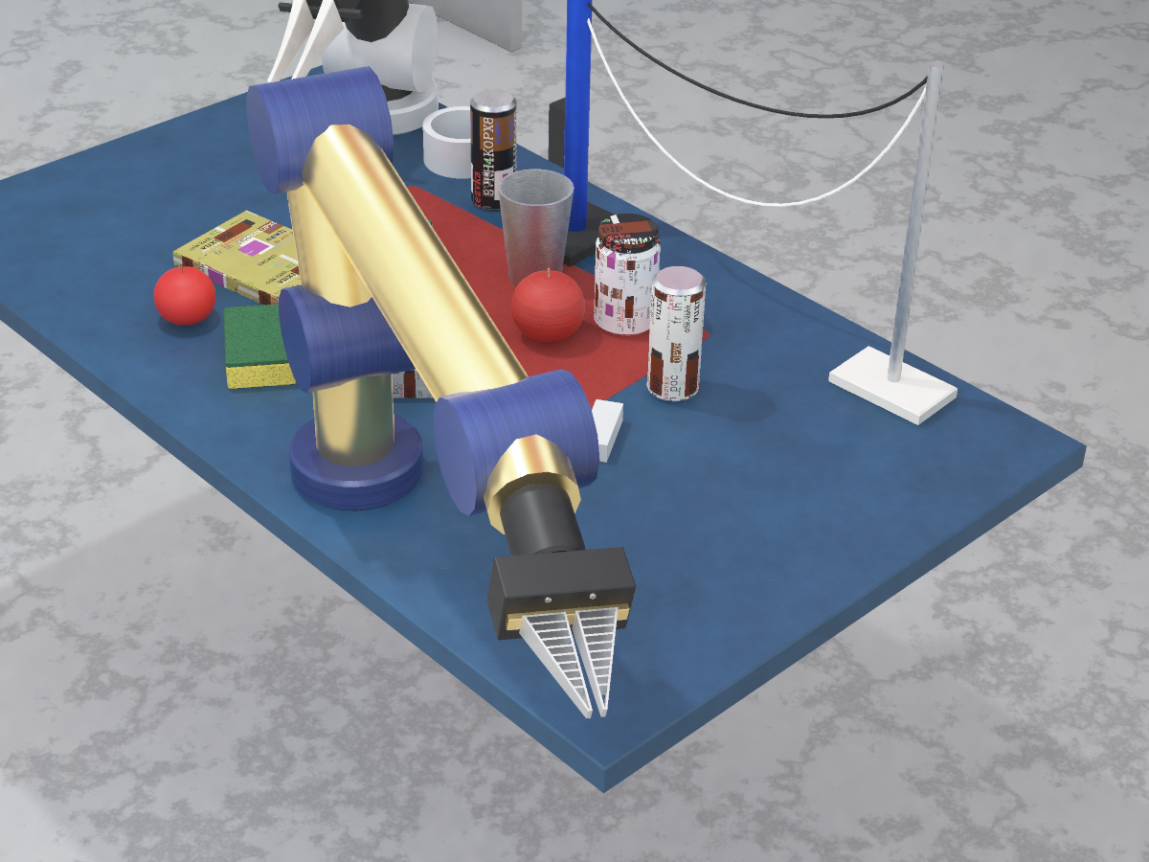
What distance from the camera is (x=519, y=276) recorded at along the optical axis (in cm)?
217.9

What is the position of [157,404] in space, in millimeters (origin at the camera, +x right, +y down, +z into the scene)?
(-418, -26, 2001)

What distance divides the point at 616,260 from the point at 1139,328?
171.4cm

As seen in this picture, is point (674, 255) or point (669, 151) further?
point (669, 151)

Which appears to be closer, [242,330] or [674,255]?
[242,330]

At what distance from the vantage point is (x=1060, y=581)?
292.7 centimetres

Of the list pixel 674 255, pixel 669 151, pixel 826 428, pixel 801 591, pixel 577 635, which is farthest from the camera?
pixel 669 151

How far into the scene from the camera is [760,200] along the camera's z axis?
12.579 ft

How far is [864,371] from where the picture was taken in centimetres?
204.7

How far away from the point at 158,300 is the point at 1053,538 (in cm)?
150.9

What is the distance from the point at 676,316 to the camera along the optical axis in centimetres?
195.6

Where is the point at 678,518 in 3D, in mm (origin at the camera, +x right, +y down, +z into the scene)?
(97, 82, 1868)

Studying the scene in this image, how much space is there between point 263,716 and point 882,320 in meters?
1.39

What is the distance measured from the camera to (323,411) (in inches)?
72.50

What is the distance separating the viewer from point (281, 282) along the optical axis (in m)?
2.16

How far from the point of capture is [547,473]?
1525mm

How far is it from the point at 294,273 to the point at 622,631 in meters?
0.66
